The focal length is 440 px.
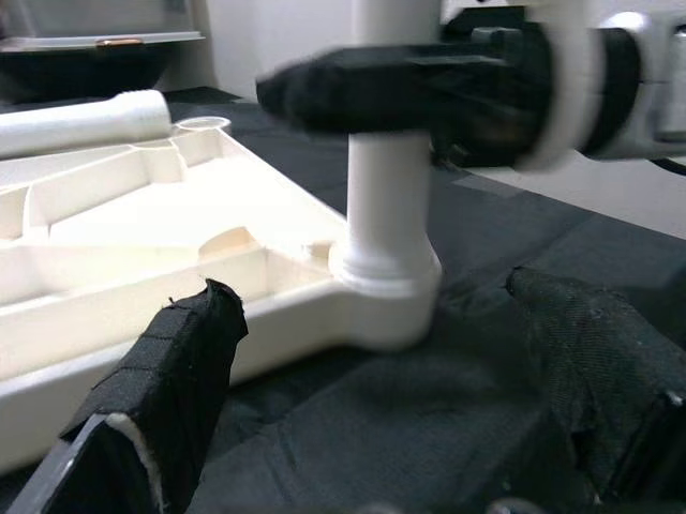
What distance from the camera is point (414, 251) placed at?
8.19 inches

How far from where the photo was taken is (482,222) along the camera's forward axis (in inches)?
13.87

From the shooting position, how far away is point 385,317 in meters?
0.211

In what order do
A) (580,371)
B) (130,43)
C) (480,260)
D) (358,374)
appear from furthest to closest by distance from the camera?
1. (130,43)
2. (480,260)
3. (358,374)
4. (580,371)

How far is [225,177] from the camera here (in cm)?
41.3

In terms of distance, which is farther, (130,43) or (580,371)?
(130,43)

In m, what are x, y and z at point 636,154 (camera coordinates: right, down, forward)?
(0.127, -0.046, 0.193)

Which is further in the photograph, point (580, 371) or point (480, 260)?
point (480, 260)

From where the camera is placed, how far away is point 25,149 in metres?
0.365

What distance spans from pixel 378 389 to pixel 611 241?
0.239m

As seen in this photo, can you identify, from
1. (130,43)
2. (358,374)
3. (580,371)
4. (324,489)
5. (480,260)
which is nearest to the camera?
(580,371)

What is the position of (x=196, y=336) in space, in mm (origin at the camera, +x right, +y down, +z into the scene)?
(-27, 14, 78)

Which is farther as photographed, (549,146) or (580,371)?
(549,146)

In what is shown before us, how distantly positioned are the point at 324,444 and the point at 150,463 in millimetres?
115

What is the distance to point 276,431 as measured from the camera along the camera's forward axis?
0.174 meters

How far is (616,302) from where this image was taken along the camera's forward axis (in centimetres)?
7.9

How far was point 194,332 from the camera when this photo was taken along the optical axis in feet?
0.254

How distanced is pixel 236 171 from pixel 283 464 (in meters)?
0.316

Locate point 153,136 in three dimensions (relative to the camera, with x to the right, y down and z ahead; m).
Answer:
(-0.205, -0.127, 0.452)

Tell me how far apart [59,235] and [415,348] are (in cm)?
26.3

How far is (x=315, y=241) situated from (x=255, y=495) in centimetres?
12.2

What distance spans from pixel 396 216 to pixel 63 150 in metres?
0.356

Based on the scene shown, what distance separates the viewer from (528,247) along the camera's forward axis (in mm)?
316
